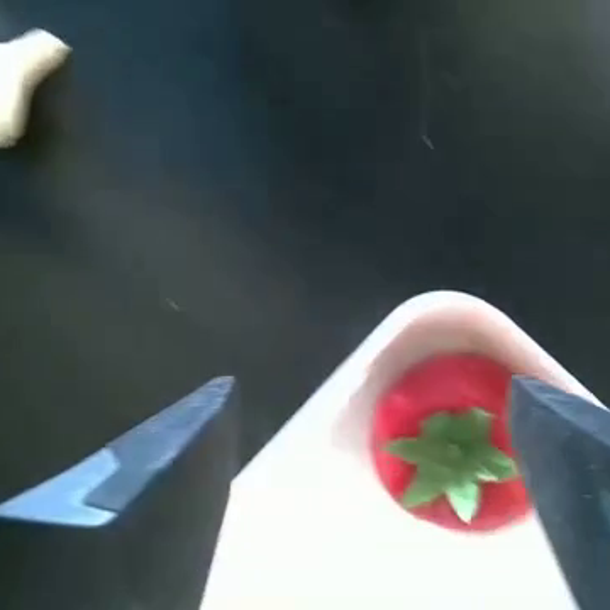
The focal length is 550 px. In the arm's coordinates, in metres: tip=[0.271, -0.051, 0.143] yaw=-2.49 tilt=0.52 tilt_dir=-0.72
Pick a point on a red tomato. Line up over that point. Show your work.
Red tomato: pixel (453, 444)
Where the gripper would land: (389, 394)
Gap right in the image ≈ 0.021 m
Gap up in the image ≈ -0.016 m
Image right, in the arm's axes = (cos(yaw), sin(yaw)) = (cos(-2.49), sin(-2.49)) = (-0.795, -0.606)
Image up, in the arm's axes = (-sin(yaw), cos(yaw)) = (0.606, -0.795)
Move = gap right × image right + gap up × image up = 0.021 × (-0.795, -0.606) + (-0.016) × (0.606, -0.795) = (-0.026, 0.000) m
Target = tip + move = (0.271, -0.051) + (-0.026, 0.000) = (0.245, -0.051) m
Distance to move = √((-0.026)² + 0.000²) = 0.026 m
Lined up to begin with (within 0.02 m)? 0.026 ≥ 0.02, so no
